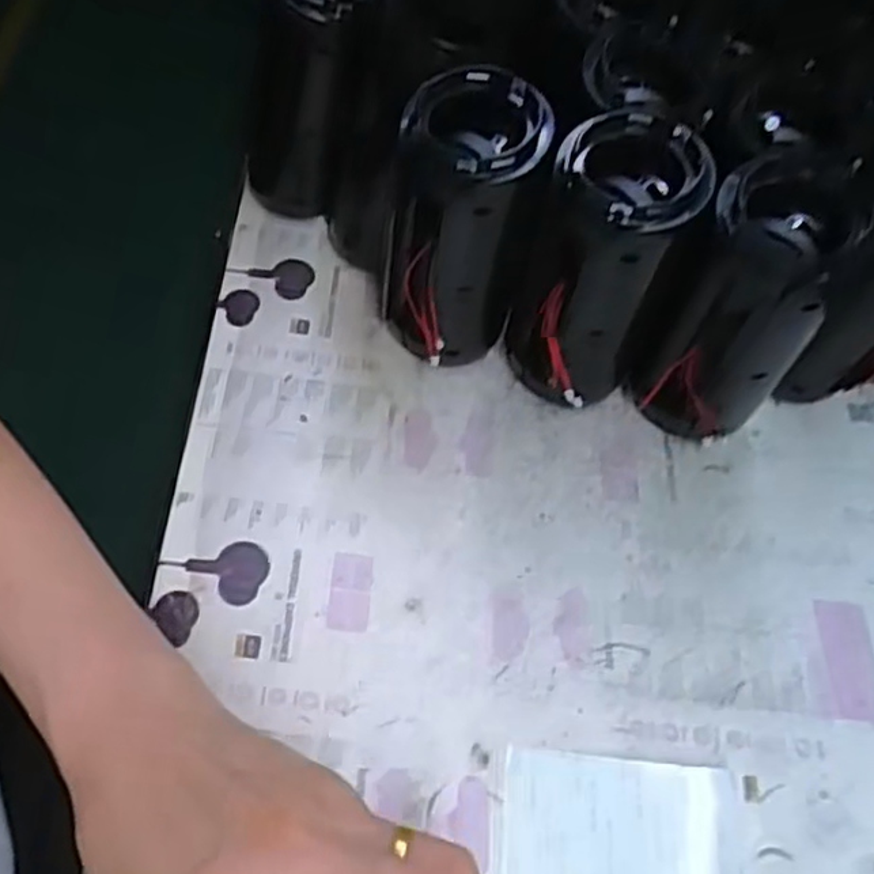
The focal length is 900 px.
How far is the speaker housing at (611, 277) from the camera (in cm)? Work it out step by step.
Edges: (663, 117), (528, 388)
Actual size ≈ 14.1 cm
Apparent size = √((663 − 528)² + (388 − 117)²) = 303 px
Distance = focal length × actual size / apparent size = 900 × 14.1 / 303 = 41.9 cm
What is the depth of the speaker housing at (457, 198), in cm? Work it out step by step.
Edges: (495, 68), (414, 355)
Actual size ≈ 14.0 cm
Apparent size = √((495 − 414)² + (355 − 68)²) = 298 px
Distance = focal length × actual size / apparent size = 900 × 14.0 / 298 = 42.3 cm
